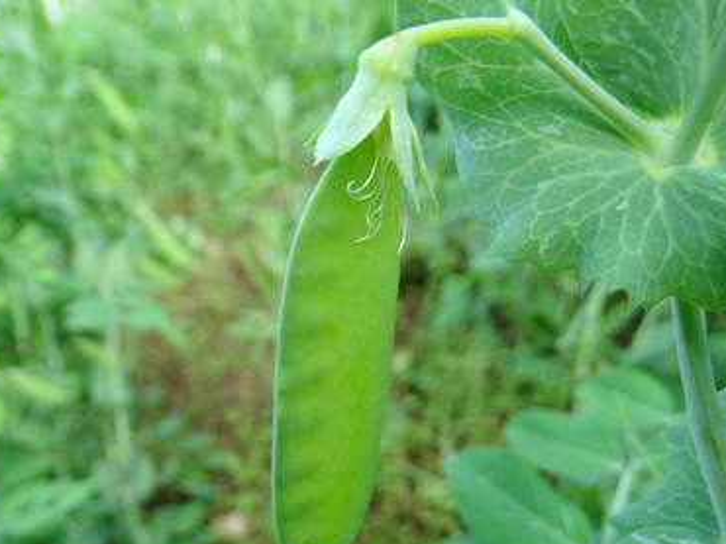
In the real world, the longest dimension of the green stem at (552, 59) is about 3 cm.
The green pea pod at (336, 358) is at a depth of 12 cm.
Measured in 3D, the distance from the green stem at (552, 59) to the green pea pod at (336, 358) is 4 cm.
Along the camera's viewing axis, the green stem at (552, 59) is 10 cm out.
